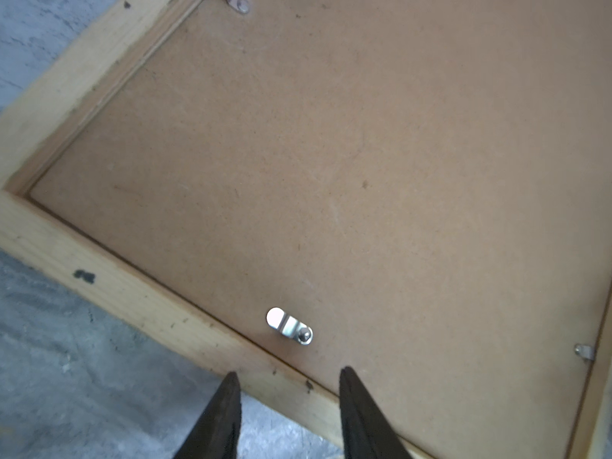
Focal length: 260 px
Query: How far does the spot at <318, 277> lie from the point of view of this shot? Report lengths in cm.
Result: 12.0 centimeters, roughly.
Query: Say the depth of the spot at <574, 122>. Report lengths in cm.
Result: Estimated at 20.4 centimeters.
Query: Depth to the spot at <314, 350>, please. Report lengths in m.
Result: Somewhere near 0.116 meters.
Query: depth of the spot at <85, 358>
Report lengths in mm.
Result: 94 millimeters, roughly.
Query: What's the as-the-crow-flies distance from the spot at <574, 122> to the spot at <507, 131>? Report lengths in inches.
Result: About 2.9 inches.
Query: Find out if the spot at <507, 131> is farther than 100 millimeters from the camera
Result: Yes
